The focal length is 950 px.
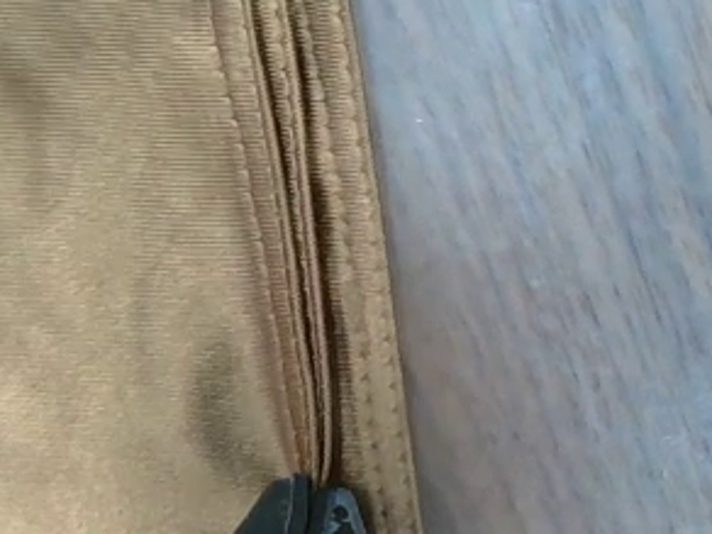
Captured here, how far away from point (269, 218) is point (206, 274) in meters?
0.014

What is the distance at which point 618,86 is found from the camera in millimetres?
145

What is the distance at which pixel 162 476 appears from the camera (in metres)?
0.153

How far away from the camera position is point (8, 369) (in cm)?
15.5

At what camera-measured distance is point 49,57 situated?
0.149 m

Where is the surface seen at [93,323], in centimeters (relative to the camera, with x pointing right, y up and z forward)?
(-4.2, -0.9, 15.3)

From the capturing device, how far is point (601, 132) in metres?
0.145

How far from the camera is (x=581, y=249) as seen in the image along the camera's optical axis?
0.147 metres

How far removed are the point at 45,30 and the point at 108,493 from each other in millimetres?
74

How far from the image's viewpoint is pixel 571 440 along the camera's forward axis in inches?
5.86

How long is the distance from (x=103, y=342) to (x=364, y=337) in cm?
4.2

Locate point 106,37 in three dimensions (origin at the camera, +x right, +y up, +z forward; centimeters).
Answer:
(-3.8, 3.4, 14.8)

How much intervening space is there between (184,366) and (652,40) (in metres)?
0.087

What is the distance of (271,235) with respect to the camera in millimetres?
147

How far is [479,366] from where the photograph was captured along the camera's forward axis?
149mm

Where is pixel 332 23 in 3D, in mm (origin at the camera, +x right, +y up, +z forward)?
(-3, 36, 146)

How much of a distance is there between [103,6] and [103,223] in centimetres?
3.3

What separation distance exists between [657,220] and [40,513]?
11.0cm
